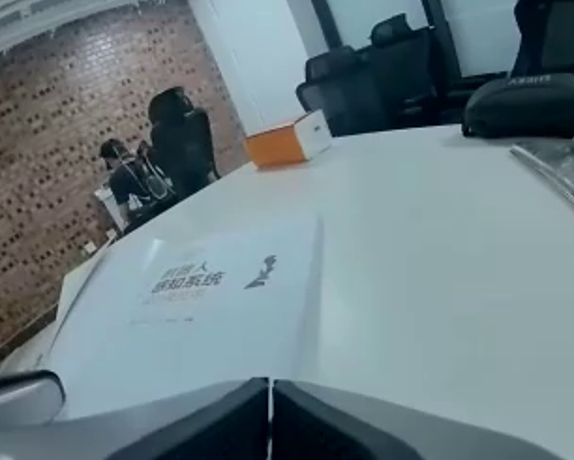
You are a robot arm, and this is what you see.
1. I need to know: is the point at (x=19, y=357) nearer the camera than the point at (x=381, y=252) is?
no
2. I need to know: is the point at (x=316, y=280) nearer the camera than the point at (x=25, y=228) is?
yes
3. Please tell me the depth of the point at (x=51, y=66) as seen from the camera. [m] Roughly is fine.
about 1.9 m
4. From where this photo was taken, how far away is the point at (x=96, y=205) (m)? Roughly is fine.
about 2.3 m
